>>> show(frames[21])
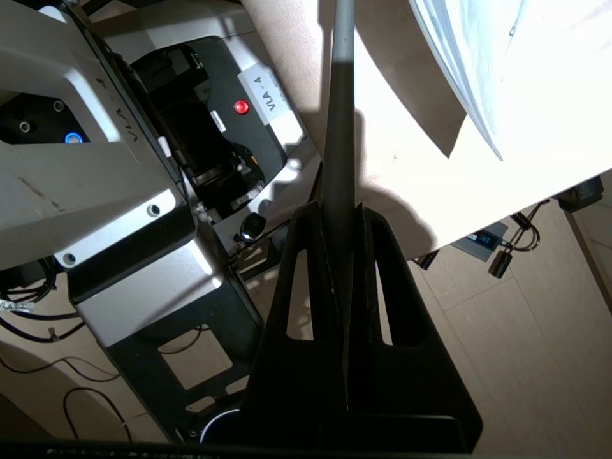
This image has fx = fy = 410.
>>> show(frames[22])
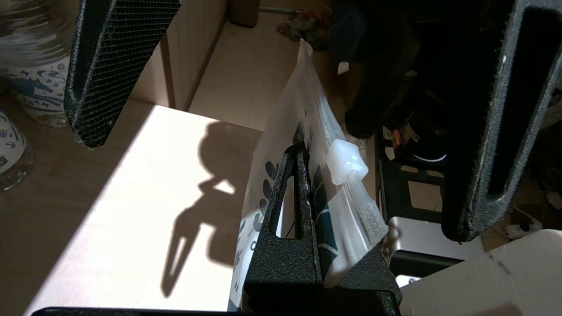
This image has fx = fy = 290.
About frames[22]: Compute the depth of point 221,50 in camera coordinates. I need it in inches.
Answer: 64.6 inches
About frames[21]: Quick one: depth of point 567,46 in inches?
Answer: 9.5 inches
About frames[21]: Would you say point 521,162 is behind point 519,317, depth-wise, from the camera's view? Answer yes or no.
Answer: No
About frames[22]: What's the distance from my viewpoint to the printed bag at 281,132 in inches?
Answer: 6.0 inches
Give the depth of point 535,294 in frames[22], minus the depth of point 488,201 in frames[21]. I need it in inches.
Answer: -3.0 inches
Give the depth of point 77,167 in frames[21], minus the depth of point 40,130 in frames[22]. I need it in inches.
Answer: -1.7 inches
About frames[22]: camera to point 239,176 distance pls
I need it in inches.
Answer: 12.1 inches
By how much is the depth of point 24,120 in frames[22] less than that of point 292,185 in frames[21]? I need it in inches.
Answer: 18.9 inches
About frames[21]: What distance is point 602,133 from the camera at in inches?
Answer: 9.9 inches
